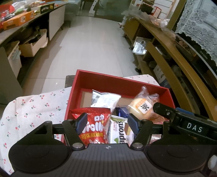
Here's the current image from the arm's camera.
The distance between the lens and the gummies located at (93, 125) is 19 cm.
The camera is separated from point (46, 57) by 72 cm.
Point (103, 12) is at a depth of 189 cm.
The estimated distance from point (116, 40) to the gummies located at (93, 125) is 126 cm.
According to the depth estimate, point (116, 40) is 121 cm from the camera.
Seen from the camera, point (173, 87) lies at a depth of 44 cm.
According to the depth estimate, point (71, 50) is 86 cm from the camera.
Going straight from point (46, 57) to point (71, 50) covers 24 cm.
